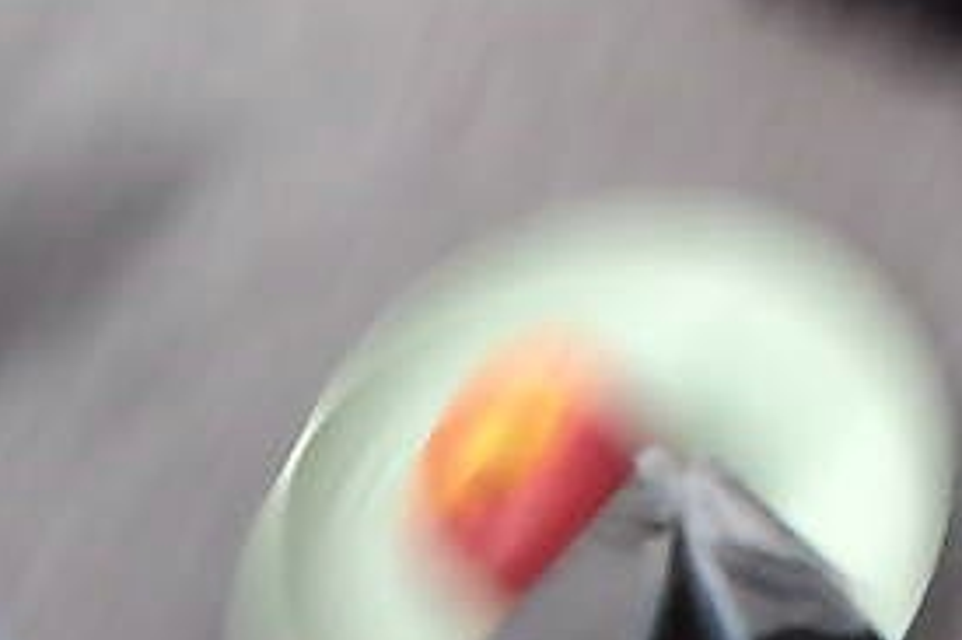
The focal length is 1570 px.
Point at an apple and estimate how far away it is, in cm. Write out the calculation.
Pixel: (519, 452)
Endpoints: (432, 557), (600, 375)
Apparent size = √((600 − 432)² + (557 − 375)²) = 248 px
Actual size ≈ 6.8 cm
Depth = focal length × actual size / apparent size = 1570 × 6.8 / 248 = 43.0 cm
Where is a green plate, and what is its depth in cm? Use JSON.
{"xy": [757, 333], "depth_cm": 51.1}
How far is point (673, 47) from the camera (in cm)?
60.6
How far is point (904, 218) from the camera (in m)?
0.533
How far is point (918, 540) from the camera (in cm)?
43.8
